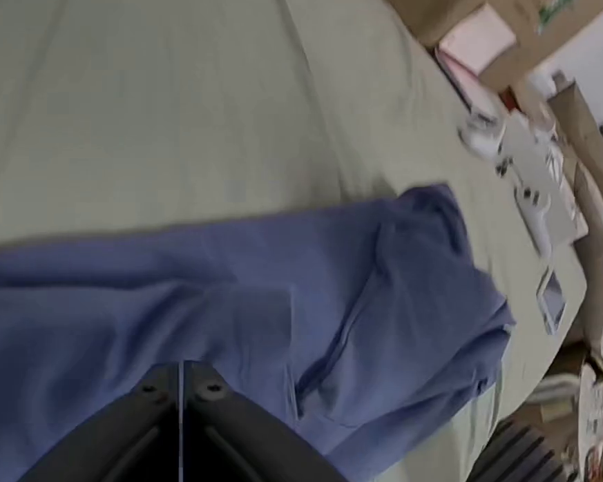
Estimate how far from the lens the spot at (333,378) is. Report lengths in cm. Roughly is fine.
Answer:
Seen from the camera, the spot at (333,378) lies at a depth of 21 cm.
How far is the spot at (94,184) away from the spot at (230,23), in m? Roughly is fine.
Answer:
Going straight from the spot at (94,184) to the spot at (230,23) covers 0.22 m.
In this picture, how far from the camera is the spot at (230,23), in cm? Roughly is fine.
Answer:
Measured from the camera, the spot at (230,23) is 31 cm away.
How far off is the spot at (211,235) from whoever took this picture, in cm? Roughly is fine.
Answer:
The distance from the camera to the spot at (211,235) is 20 cm.
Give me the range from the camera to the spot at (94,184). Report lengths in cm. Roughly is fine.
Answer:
From the viewpoint of this photo, the spot at (94,184) is 17 cm away.
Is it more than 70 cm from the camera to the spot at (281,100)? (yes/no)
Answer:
no
